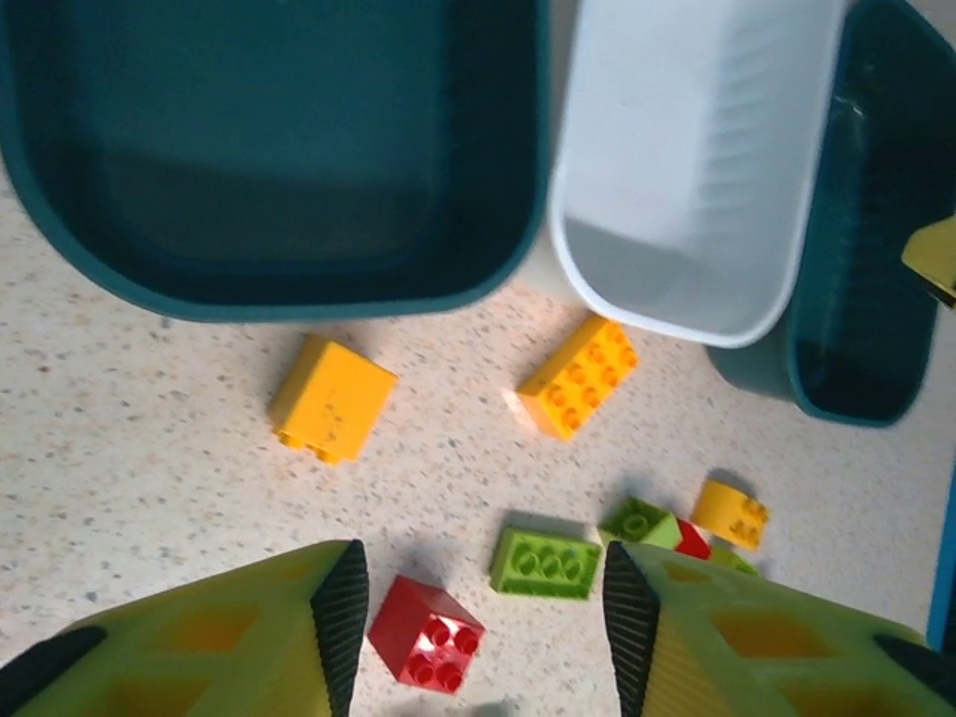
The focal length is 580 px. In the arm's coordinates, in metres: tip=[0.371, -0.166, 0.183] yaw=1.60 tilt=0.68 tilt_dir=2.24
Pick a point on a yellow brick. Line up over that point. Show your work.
Yellow brick: pixel (332, 398)
Going straight down, the gripper lands at: (277, 419)
Gap right in the picture ≈ 0.019 m
Gap up in the picture ≈ 0.007 m
Picture right, in the arm's axes = (cos(yaw), sin(yaw)) = (cos(1.60), sin(1.60)) = (-0.029, 1.000)
Picture up, in the arm's axes = (-sin(yaw), cos(yaw)) = (-1.000, -0.029)
Move = gap right × picture right + gap up × picture up = 0.019 × (-0.029, 1.000) + 0.007 × (-1.000, -0.029) = (-0.008, 0.019) m
Goal = tip + move = (0.371, -0.166) + (-0.008, 0.019) = (0.363, -0.147) m
Length of the move = √((-0.008)² + 0.019²) = 0.021 m
Already lined up (within 0.02 m)? 0.021 ≥ 0.02, so no
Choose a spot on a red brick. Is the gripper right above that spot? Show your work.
Red brick: pixel (427, 635)
Going straight down, the gripper lands at: (277, 419)
Gap right in the picture ≈ 0.056 m
Gap up in the picture ≈ -0.096 m
Picture right, in the arm's axes = (cos(yaw), sin(yaw)) = (cos(1.60), sin(1.60)) = (-0.029, 1.000)
Picture up, in the arm's axes = (-sin(yaw), cos(yaw)) = (-1.000, -0.029)
Move = gap right × picture right + gap up × picture up = 0.056 × (-0.029, 1.000) + (-0.096) × (-1.000, -0.029) = (0.094, 0.059) m
Goal = tip + move = (0.371, -0.166) + (0.094, 0.059) = (0.465, -0.107) m
Length of the move = √(0.094² + 0.059²) = 0.111 m
Lined up (within 0.02 m)? 0.111 ≥ 0.02, so no
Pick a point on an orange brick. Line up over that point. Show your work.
Orange brick: pixel (578, 377)
Going straight down, the gripper lands at: (277, 419)
Gap right in the picture ≈ 0.149 m
Gap up in the picture ≈ 0.007 m
Picture right, in the arm's axes = (cos(yaw), sin(yaw)) = (cos(1.60), sin(1.60)) = (-0.029, 1.000)
Picture up, in the arm's axes = (-sin(yaw), cos(yaw)) = (-1.000, -0.029)
Move = gap right × picture right + gap up × picture up = 0.149 × (-0.029, 1.000) + 0.007 × (-1.000, -0.029) = (-0.011, 0.149) m
Goal = tip + move = (0.371, -0.166) + (-0.011, 0.149) = (0.360, -0.017) m
Length of the move = √((-0.011)² + 0.149²) = 0.149 m
Already lined up (within 0.02 m)? 0.149 ≥ 0.02, so no
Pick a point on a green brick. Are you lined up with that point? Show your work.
Green brick: pixel (547, 562)
Going straight down, the gripper lands at: (277, 419)
Gap right in the picture ≈ 0.142 m
Gap up in the picture ≈ -0.095 m
Picture right, in the arm's axes = (cos(yaw), sin(yaw)) = (cos(1.60), sin(1.60)) = (-0.029, 1.000)
Picture up, in the arm's axes = (-sin(yaw), cos(yaw)) = (-1.000, -0.029)
Move = gap right × picture right + gap up × picture up = 0.142 × (-0.029, 1.000) + (-0.095) × (-1.000, -0.029) = (0.091, 0.145) m
Goal = tip + move = (0.371, -0.166) + (0.091, 0.145) = (0.462, -0.021) m
Length of the move = √(0.091² + 0.145²) = 0.171 m
Lined up (within 0.02 m)? 0.171 ≥ 0.02, so no
